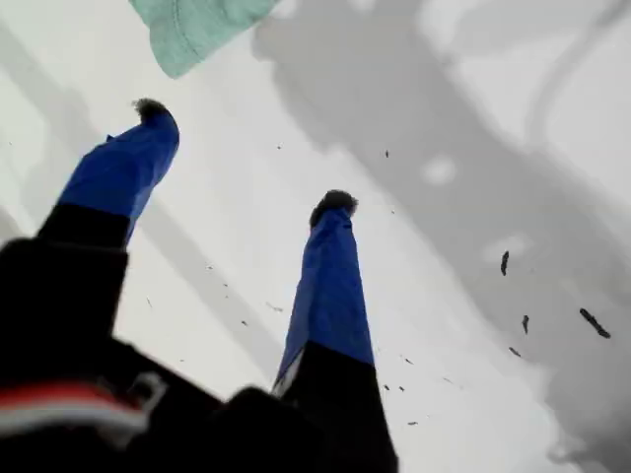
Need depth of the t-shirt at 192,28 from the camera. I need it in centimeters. ~21.0 centimeters
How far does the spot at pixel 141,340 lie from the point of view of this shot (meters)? ~0.376 meters
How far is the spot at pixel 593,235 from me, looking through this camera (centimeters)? ~17.6 centimeters
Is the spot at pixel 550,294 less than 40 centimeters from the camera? yes
